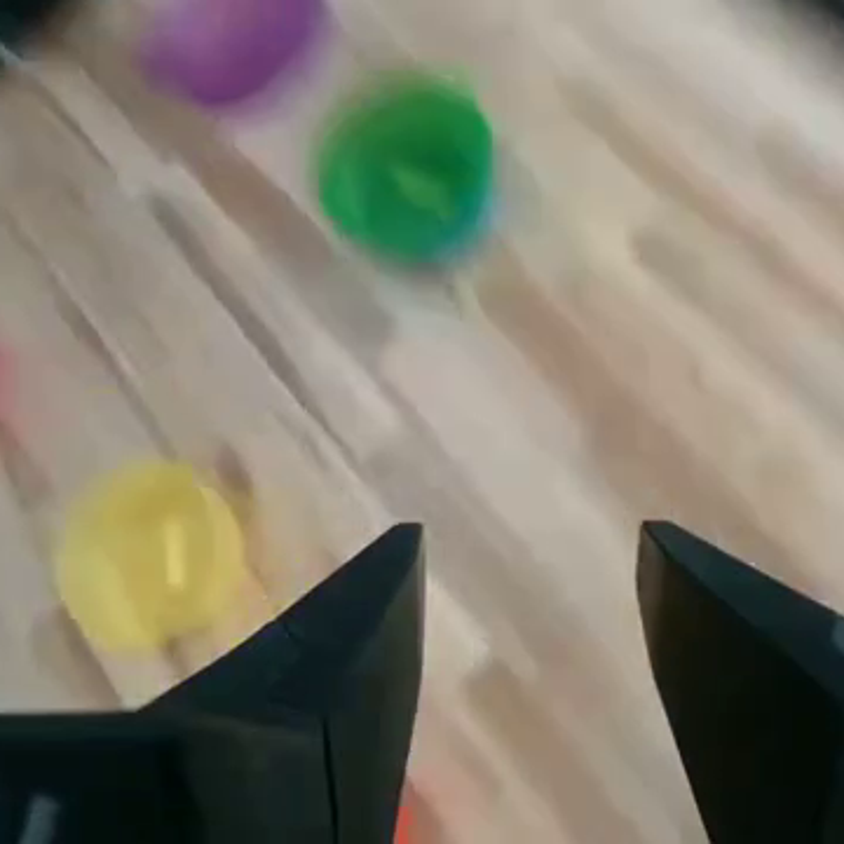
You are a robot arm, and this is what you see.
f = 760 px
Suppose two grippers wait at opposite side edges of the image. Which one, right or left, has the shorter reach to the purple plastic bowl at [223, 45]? left
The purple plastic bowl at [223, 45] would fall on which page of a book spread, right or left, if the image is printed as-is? left
